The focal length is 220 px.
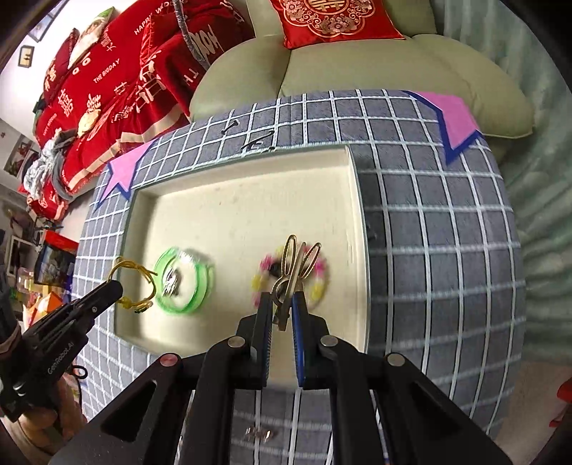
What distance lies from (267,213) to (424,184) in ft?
0.55

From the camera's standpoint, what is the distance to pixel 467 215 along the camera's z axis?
0.540 ft

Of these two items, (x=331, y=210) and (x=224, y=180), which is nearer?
(x=331, y=210)

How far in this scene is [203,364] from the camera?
61 millimetres

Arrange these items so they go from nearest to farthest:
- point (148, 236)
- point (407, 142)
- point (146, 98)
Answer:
point (407, 142)
point (148, 236)
point (146, 98)

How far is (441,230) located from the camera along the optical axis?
171mm

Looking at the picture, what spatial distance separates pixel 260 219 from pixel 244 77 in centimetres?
44.6

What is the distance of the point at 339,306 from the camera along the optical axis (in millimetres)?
180

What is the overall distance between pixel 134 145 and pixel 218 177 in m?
0.87

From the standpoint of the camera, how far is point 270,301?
11.2 centimetres

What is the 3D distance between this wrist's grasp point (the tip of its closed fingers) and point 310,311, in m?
0.07

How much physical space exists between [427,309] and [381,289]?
0.161ft

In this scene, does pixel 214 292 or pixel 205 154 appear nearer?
pixel 214 292

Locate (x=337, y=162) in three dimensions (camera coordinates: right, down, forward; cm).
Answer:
(5.8, -8.3, 20.8)

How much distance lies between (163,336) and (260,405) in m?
0.14

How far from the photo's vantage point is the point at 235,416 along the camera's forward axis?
0.17 meters

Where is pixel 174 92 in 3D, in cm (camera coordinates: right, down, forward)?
(-35.5, -50.7, 54.3)

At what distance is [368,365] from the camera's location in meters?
0.07

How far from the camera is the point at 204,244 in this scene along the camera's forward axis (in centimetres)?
23.3

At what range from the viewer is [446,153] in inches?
7.30

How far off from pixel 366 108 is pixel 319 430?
36.7cm

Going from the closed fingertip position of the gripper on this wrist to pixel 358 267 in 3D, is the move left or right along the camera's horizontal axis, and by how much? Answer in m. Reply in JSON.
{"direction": "right", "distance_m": 0.067}

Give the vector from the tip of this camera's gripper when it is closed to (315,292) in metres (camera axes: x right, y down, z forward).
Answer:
(0.029, 0.004, 0.053)

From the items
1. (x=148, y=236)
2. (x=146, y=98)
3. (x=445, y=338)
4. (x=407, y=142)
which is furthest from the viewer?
(x=146, y=98)

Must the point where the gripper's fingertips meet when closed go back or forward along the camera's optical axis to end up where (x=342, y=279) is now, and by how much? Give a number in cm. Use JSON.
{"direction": "forward", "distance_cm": 5.6}

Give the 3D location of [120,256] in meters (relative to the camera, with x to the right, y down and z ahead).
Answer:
(-0.210, 0.015, 0.233)

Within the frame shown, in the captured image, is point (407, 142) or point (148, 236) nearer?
point (407, 142)
